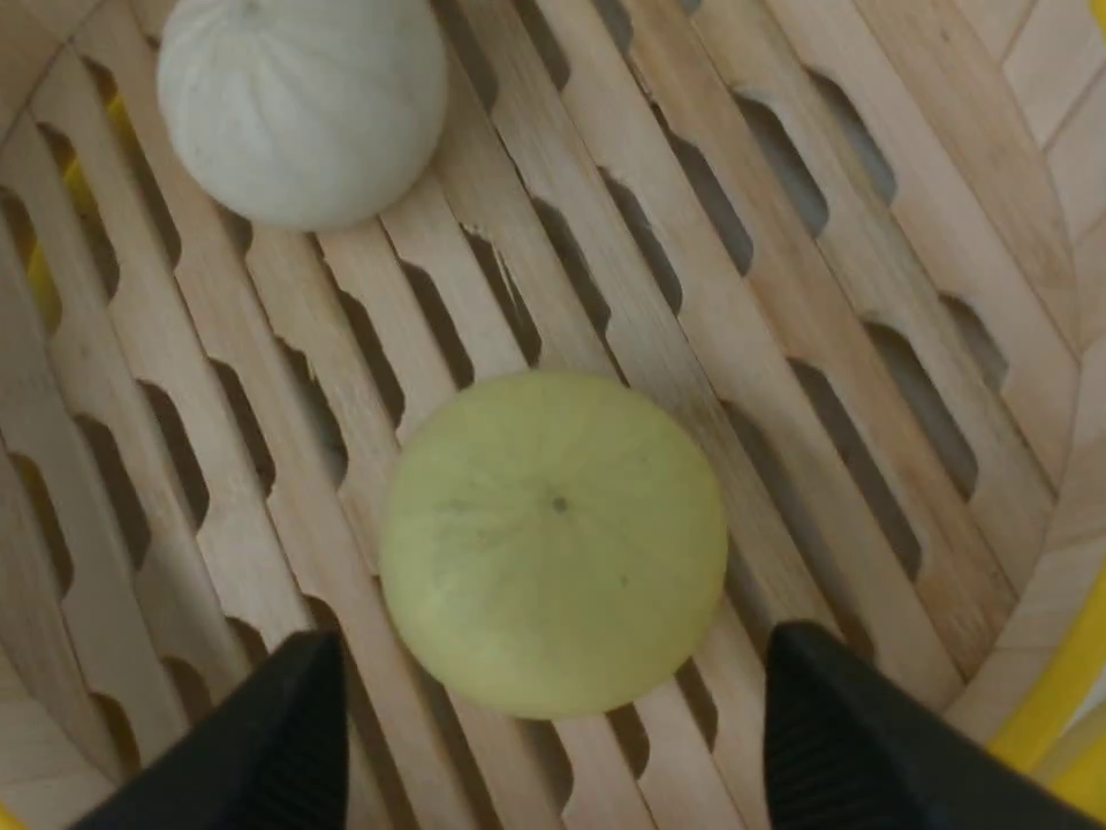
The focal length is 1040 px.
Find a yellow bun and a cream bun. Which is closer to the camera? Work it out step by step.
Yellow bun: at (553, 541), depth: about 15.7 cm
Cream bun: at (302, 104), depth: about 17.8 cm
Compare the depths: 15.7 < 17.8
Answer: yellow bun
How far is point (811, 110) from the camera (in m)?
0.198
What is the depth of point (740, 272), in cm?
19.5
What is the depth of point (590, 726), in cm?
18.1
